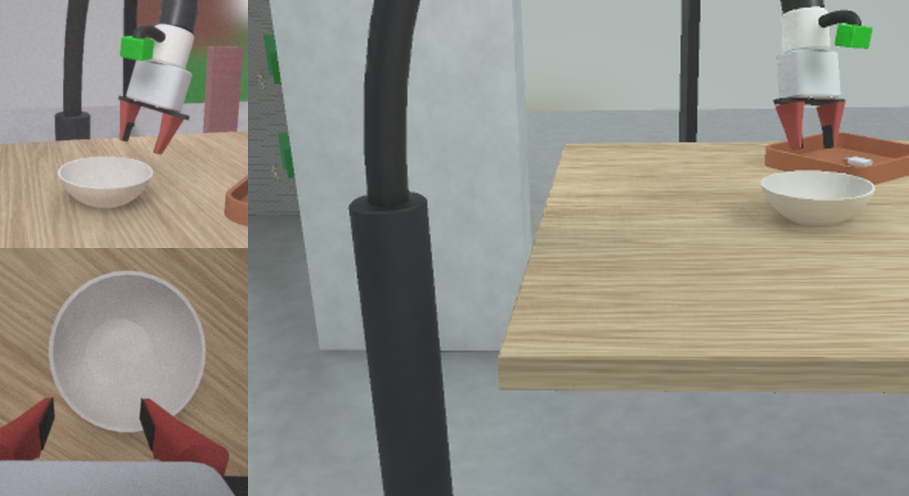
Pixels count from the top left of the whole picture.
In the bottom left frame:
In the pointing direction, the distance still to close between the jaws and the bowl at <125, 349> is 7.8 cm.
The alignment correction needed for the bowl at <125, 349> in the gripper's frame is 2.7 cm right and 1.6 cm up.
